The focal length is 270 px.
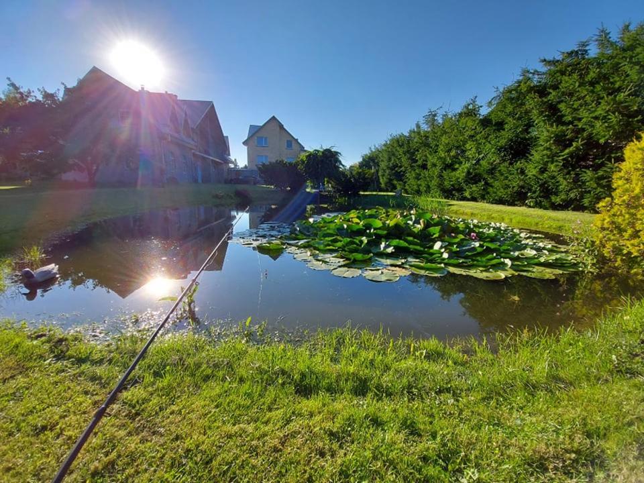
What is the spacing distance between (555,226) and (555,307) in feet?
17.3

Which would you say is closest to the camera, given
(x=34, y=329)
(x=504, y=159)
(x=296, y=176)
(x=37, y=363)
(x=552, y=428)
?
(x=552, y=428)

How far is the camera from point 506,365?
6.90 feet

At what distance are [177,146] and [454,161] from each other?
18.4 meters

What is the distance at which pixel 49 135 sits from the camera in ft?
39.3

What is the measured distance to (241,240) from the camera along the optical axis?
6.84m

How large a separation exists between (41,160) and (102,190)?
10.1 ft

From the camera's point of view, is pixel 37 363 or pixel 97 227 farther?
pixel 97 227

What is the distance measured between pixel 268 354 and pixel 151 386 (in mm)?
827

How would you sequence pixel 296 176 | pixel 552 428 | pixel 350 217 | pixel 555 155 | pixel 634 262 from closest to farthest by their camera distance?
pixel 552 428
pixel 634 262
pixel 350 217
pixel 555 155
pixel 296 176

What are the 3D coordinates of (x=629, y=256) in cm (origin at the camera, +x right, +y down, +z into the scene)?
(493, 24, 429)

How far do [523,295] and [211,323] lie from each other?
4157mm

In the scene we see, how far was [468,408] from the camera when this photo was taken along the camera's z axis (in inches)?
66.0

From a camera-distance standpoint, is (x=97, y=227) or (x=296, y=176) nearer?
(x=97, y=227)

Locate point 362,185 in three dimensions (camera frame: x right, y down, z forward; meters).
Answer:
(2.75, -3.80, 18.17)

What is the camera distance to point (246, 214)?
12516 mm

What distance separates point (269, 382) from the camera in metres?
1.91

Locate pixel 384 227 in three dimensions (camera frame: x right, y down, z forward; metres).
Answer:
(1.40, -0.32, 5.98)

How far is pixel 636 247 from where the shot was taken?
395cm

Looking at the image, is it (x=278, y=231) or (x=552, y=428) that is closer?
(x=552, y=428)

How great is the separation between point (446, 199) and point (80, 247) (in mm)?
14556

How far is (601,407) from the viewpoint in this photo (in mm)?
1588

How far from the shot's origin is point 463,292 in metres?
3.99
